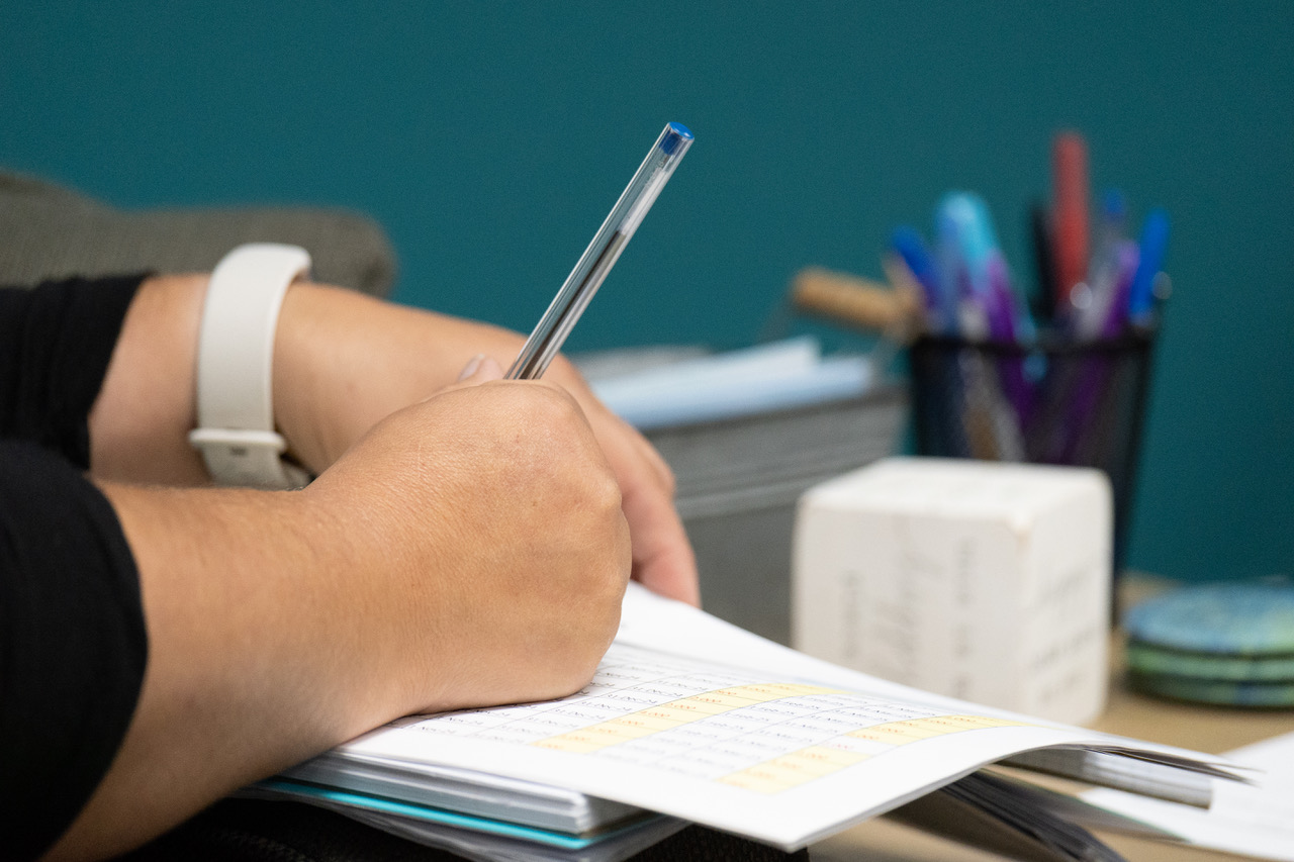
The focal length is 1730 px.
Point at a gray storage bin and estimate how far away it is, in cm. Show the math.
Location: (765, 492)
Endpoints: (703, 603), (892, 386)
Span in pixels = sqrt((892 - 703)^2 + (603 - 386)^2) = 288 px
Physical span ≈ 12.9 cm
Distance = focal length * physical span / span in pixels = 1730 * 12.9 / 288 = 77.5 cm
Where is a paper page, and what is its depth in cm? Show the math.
Location: (724, 747)
Endpoints: (346, 747), (1096, 737)
Span in pixels = sqrt((1096 - 346)^2 + (747 - 737)^2) = 750 px
Physical span ≈ 18.9 cm
Distance = focal length * physical span / span in pixels = 1730 * 18.9 / 750 = 43.6 cm
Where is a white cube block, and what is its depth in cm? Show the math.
Location: (960, 580)
Endpoints: (795, 547), (1108, 611)
Span in pixels = sqrt((1108 - 795)^2 + (611 - 547)^2) = 319 px
Physical span ≈ 12.3 cm
Distance = focal length * physical span / span in pixels = 1730 * 12.3 / 319 = 66.7 cm
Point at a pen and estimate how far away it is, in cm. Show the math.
Location: (601, 253)
Endpoints: (518, 379), (683, 125)
Span in pixels = sqrt((683 - 518)^2 + (379 - 125)^2) = 303 px
Physical span ≈ 8.6 cm
Distance = focal length * physical span / span in pixels = 1730 * 8.6 / 303 = 49.1 cm
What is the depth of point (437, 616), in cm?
45.6
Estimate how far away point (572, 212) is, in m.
1.09
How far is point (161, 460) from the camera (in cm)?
63.2
